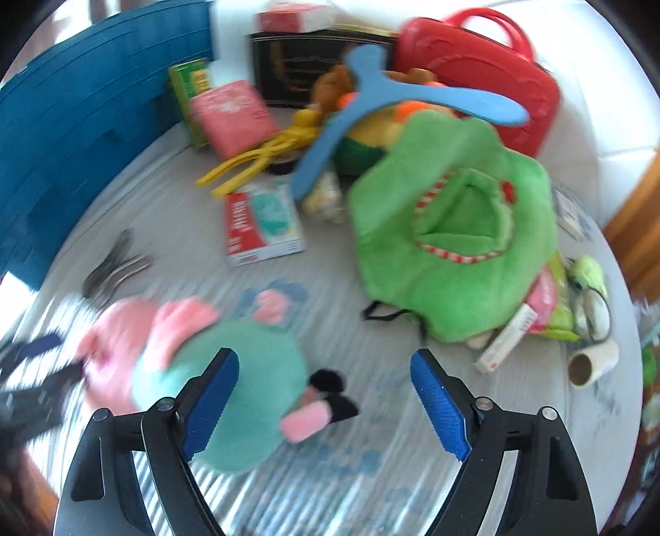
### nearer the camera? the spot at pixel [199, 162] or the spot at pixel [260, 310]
The spot at pixel [260, 310]

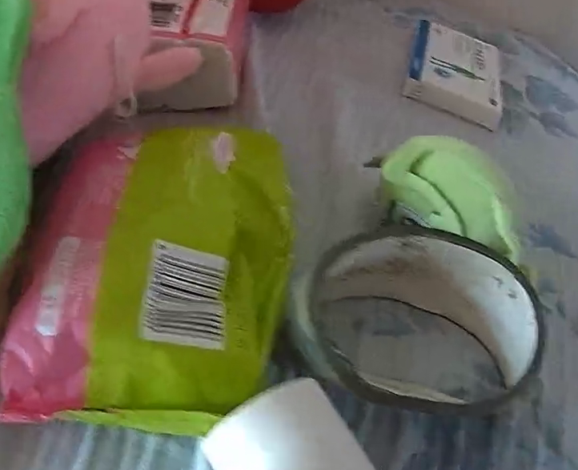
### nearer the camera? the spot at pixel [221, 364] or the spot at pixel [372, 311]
The spot at pixel [221, 364]

